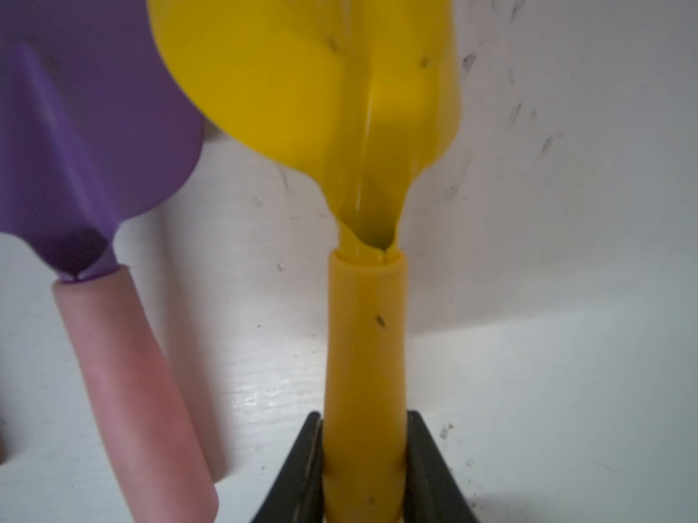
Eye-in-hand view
Query: What's the z-distance of the point at (532, 228) from the camera?
Result: ~113 mm
Query: Depth of the point at (153, 416) from the viewer?
Result: ~98 mm
Query: Please tell me the depth of the point at (241, 204) as seen from the camera.
Result: ~104 mm
Query: depth from camera for the point at (305, 481)
Result: ~67 mm
